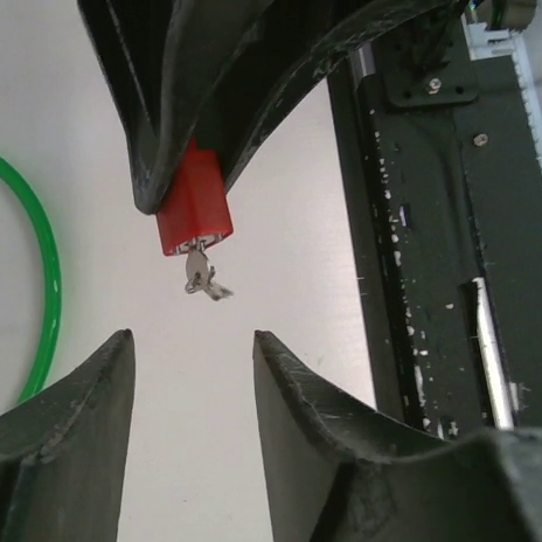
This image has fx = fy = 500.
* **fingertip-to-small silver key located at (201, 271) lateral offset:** 0.3 centimeters right
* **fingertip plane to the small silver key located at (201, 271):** 3.9 centimeters
